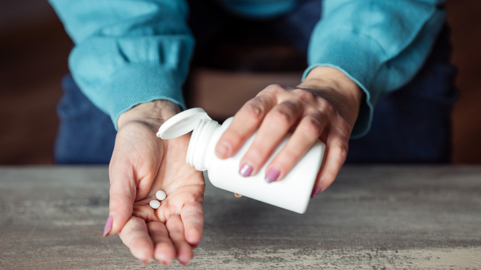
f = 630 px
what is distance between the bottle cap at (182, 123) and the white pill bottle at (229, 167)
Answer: About 5.3 cm apart.
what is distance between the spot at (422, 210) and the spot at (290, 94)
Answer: About 19.0 cm apart.
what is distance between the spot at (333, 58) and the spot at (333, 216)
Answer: About 13.5 cm apart.
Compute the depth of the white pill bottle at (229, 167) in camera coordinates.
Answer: Roughly 42.2 cm.
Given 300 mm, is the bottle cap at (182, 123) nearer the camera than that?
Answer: Nope
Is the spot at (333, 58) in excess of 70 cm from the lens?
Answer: Nope
